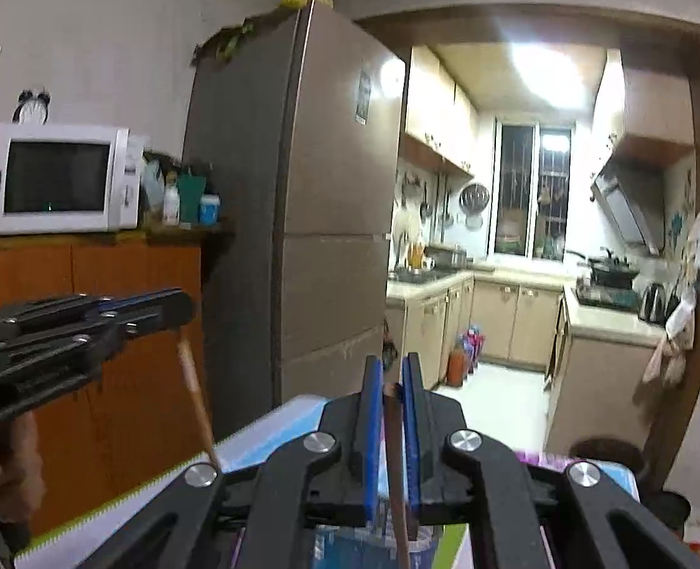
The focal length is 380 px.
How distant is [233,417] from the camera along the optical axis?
1.213 meters

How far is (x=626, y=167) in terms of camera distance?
1.727m

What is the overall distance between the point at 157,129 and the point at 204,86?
239mm

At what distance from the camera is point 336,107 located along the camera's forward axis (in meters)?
1.066

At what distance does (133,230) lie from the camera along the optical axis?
35.27 inches

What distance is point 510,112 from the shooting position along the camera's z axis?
321.3 cm

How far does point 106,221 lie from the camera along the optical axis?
2.518ft

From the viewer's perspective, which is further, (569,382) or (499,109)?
(499,109)

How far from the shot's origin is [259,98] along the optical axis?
103.7cm

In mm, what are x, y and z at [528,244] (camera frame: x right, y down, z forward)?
(1723, -382, 3408)

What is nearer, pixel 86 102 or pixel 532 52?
pixel 86 102

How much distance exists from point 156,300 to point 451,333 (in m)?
2.706

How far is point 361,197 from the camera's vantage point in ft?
4.099

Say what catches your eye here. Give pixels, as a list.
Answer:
- table [104, 516]

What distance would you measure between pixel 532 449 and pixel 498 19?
2194 millimetres

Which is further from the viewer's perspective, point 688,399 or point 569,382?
point 569,382

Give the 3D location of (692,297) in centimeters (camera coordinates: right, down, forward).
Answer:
(131.1, 6.1, 103.0)

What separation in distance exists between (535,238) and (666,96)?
234.9 centimetres
